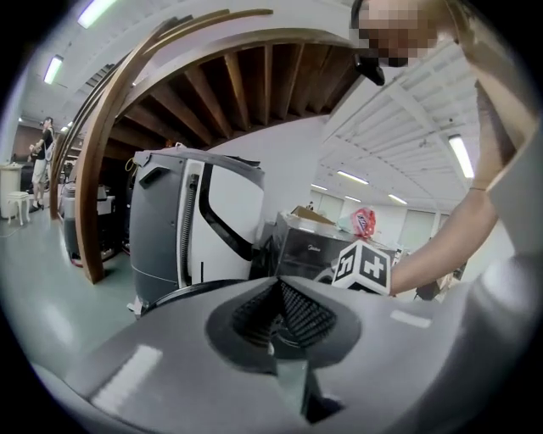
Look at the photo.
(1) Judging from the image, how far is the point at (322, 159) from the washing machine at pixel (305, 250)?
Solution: about 155.2 in
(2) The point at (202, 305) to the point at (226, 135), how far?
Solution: about 73.3 in
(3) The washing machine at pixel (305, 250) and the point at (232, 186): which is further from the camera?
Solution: the point at (232, 186)
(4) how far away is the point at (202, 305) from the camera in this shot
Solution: about 2.4 in
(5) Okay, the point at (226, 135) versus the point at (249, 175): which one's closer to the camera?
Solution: the point at (249, 175)
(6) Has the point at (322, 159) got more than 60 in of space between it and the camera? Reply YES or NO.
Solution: YES
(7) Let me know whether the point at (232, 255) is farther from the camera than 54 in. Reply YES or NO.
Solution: NO
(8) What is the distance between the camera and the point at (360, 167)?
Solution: about 125.2 in
